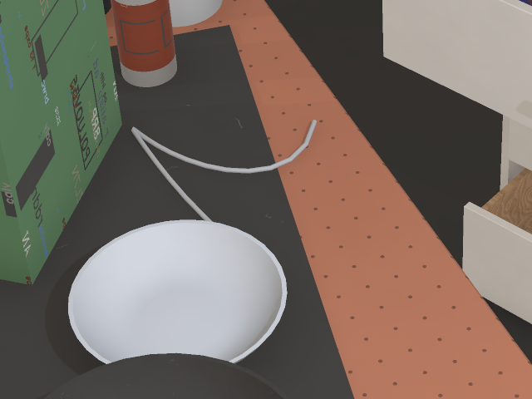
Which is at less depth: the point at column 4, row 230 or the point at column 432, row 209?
The point at column 4, row 230
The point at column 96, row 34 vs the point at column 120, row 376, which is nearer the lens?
The point at column 120, row 376
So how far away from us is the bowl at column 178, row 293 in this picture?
115.6 cm
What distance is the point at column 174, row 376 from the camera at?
105.7 cm
